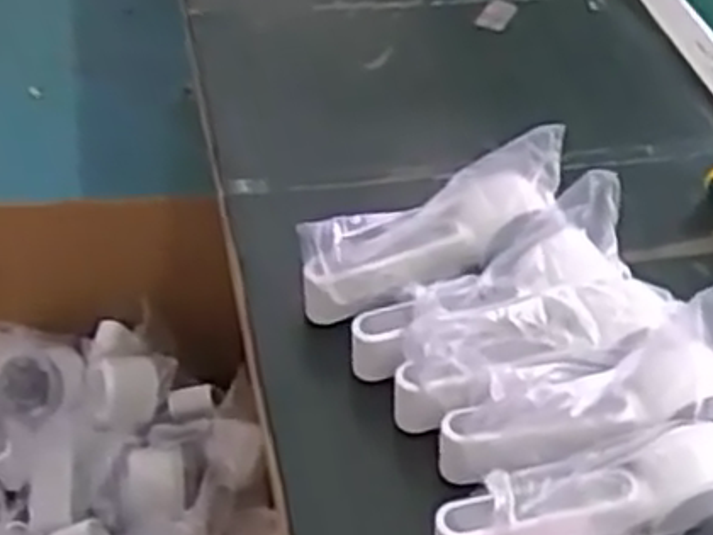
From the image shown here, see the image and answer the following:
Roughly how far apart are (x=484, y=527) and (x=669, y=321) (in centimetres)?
16.0

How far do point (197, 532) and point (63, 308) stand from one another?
0.894 feet

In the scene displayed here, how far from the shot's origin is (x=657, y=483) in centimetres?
54.1

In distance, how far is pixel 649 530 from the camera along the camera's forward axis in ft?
1.789

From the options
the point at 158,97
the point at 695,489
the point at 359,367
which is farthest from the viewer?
the point at 158,97

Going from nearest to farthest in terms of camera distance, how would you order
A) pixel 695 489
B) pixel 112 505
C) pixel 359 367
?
pixel 695 489 → pixel 359 367 → pixel 112 505

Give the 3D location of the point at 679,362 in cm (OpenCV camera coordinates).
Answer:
(17.5, 5.2, 59.6)

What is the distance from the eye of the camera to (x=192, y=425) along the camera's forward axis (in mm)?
946

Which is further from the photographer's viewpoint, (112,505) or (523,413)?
(112,505)

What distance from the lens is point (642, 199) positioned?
0.785 m

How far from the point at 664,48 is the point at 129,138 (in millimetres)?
1304

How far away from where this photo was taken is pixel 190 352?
1.005 metres

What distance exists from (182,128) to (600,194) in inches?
57.97

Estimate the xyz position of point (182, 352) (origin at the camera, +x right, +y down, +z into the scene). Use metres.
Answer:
(-0.154, 0.075, 1.006)

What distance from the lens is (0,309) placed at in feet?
3.298

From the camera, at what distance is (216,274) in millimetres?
989

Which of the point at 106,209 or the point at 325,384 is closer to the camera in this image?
the point at 325,384

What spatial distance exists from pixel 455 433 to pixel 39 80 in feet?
5.745

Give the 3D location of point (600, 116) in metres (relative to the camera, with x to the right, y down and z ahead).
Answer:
(0.194, -0.120, 0.877)

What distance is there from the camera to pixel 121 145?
2052 millimetres

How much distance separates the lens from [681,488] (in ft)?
1.755

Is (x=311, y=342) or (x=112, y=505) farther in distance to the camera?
(x=112, y=505)

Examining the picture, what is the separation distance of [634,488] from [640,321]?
10.6 centimetres
